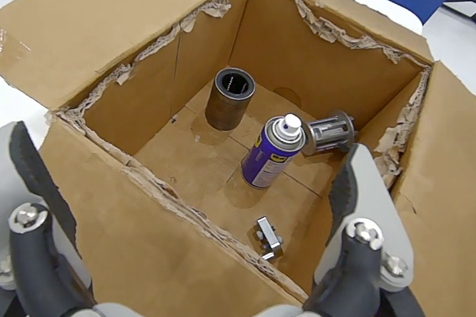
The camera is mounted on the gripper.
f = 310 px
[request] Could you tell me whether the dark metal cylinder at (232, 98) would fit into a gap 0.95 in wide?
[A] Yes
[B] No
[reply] [B] No
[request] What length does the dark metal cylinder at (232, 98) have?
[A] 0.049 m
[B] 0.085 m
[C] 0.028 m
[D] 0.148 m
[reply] [B] 0.085 m
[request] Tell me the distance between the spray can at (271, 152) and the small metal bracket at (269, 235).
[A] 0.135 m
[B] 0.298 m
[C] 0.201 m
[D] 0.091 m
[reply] [D] 0.091 m
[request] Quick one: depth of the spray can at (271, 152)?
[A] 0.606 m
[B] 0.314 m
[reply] [B] 0.314 m
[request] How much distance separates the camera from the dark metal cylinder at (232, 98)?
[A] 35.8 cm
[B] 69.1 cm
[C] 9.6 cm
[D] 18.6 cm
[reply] [A] 35.8 cm
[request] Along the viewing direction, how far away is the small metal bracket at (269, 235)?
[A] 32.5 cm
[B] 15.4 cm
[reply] [A] 32.5 cm
